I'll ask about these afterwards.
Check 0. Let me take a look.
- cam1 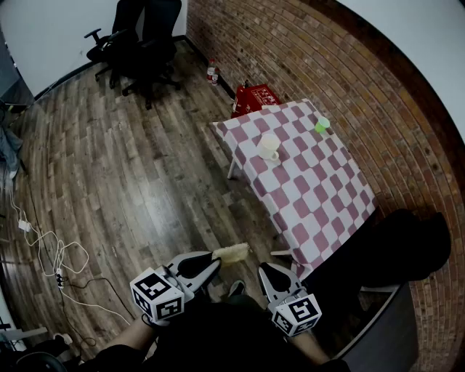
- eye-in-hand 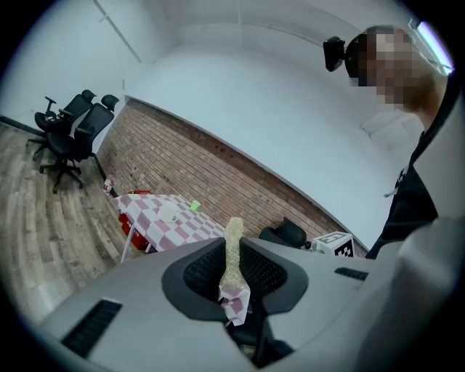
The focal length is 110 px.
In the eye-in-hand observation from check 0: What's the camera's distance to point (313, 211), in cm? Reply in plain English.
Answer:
Roughly 99.1 cm.
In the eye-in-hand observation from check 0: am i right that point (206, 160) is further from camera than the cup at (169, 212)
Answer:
yes
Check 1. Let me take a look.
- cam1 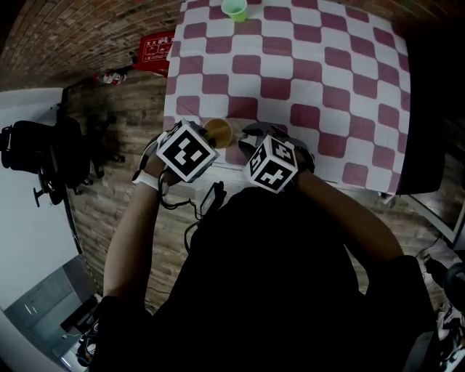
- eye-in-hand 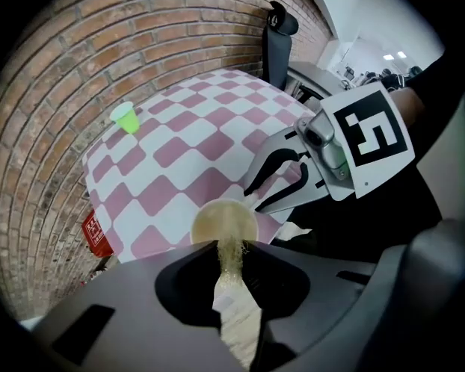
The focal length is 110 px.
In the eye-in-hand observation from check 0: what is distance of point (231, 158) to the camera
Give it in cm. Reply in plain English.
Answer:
Around 109.0 cm.
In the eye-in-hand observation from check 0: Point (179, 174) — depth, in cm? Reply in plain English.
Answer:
Maybe 110.7 cm.
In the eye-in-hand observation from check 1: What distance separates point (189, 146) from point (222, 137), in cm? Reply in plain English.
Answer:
~8.6 cm
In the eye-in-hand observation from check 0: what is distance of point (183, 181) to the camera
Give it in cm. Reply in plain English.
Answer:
It's roughly 109.5 cm from the lens.
